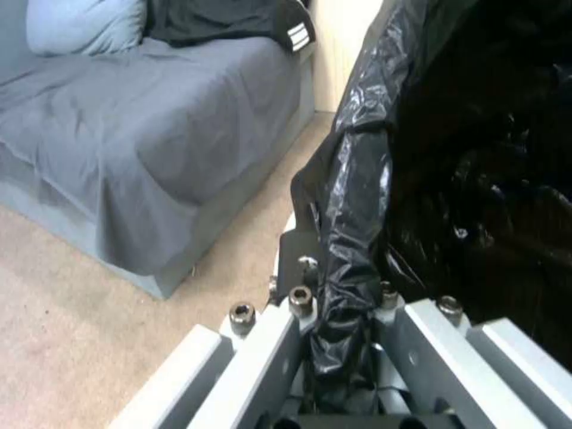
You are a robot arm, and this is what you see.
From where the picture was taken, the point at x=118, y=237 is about 493 millimeters away.
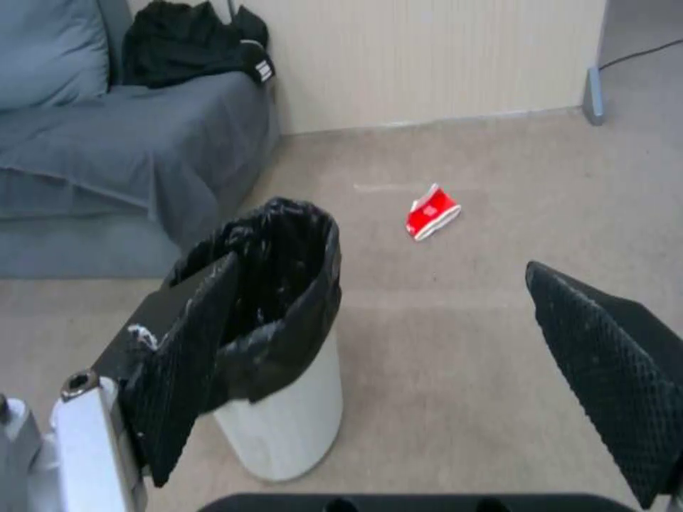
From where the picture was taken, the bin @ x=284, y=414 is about 452 millimeters away.
